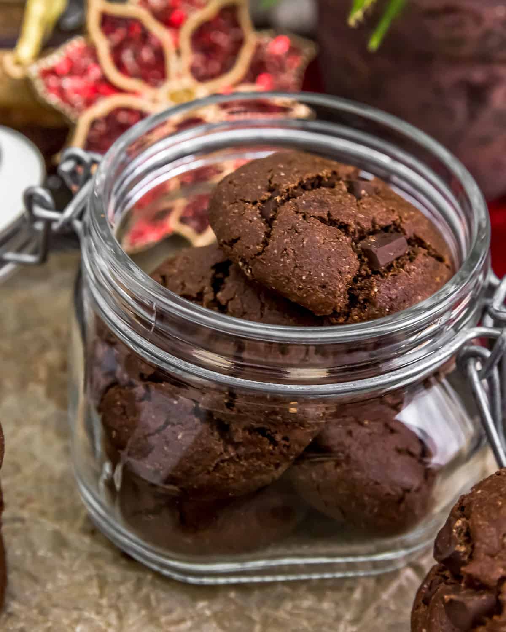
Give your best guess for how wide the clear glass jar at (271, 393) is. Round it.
~10 cm.
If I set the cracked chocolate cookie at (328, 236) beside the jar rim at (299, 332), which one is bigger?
The jar rim.
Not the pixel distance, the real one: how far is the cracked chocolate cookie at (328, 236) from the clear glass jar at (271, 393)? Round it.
~4 cm.
